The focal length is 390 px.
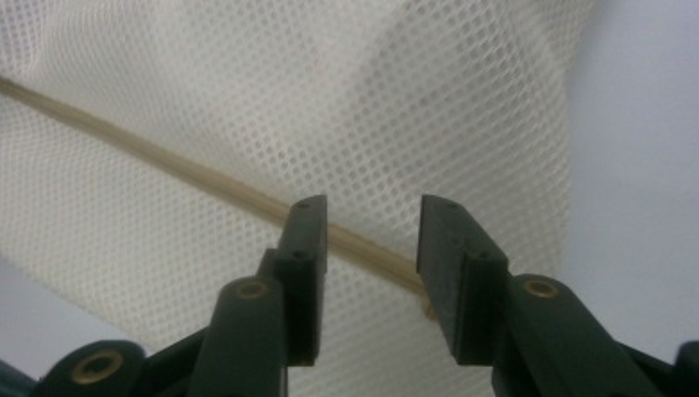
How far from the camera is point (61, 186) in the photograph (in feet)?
0.640

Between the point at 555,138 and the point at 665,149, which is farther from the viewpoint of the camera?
the point at 665,149

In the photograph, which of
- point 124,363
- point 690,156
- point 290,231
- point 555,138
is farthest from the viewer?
point 690,156

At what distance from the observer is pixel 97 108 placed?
0.650ft

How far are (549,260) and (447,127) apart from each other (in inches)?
2.10

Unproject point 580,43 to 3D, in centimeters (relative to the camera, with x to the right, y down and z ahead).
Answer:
(10.8, -7.3, 18.5)

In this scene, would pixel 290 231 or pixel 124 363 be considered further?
pixel 290 231

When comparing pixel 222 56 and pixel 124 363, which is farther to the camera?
pixel 222 56

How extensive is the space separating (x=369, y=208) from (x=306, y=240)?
0.050 m

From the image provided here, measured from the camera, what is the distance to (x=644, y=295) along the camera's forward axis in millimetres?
162

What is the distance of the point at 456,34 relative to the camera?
13.8 centimetres

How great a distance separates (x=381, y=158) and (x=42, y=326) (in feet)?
0.711

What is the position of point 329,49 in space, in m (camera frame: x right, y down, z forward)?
(-0.008, -0.058, 0.152)

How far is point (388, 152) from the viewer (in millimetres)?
123

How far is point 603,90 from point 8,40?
1.027ft

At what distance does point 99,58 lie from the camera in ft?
0.625

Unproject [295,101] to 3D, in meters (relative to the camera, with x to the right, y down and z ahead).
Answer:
(-0.022, -0.039, 0.157)

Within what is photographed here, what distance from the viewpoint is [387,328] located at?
140mm

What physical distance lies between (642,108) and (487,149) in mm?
100

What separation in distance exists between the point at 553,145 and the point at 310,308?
0.356ft

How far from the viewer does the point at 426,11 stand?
0.138 m

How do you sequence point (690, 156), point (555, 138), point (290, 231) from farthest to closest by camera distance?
point (690, 156) → point (555, 138) → point (290, 231)

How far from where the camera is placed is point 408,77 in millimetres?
137
